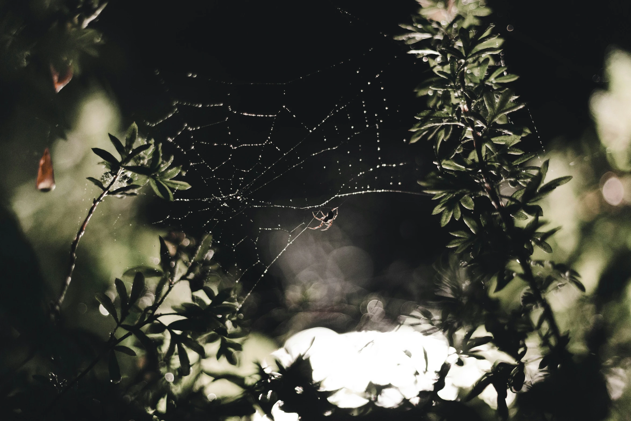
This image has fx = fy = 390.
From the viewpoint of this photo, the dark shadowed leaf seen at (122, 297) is 7.6 inches away.
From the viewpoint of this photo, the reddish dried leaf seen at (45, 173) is 8.6 inches away.
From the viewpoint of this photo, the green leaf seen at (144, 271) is 8.2 inches away.
